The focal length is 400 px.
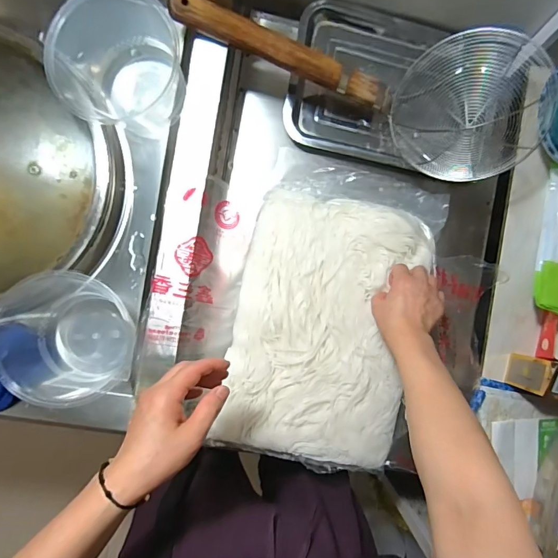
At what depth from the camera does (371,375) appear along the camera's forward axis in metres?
0.549

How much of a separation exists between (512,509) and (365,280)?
13.36 inches

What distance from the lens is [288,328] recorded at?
0.558m

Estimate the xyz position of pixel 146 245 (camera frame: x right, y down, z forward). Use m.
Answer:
(-0.163, -0.038, 0.533)

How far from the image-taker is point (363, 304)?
561 mm

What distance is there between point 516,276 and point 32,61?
0.676m

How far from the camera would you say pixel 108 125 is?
0.512 meters

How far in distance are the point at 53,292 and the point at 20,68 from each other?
246 millimetres

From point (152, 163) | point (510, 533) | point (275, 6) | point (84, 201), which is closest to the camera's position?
point (510, 533)

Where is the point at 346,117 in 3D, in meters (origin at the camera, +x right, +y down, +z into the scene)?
(0.102, -0.232, 0.605)

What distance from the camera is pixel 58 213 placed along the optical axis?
50.2 centimetres

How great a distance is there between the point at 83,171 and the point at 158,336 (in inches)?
8.01

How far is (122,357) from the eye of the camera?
51.4cm

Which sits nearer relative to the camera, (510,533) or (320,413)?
(510,533)

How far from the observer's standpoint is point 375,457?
0.545 m

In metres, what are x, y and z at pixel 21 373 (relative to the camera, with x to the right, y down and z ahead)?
(-0.292, 0.113, 0.492)

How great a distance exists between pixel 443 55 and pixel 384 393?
0.484 metres

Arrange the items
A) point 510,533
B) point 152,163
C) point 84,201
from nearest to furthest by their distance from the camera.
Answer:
1. point 510,533
2. point 84,201
3. point 152,163

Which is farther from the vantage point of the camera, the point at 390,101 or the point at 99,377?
the point at 390,101

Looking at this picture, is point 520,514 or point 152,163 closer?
point 520,514

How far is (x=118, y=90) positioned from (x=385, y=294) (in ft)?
1.357

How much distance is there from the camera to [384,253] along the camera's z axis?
561mm

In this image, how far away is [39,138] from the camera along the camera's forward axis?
0.489 metres
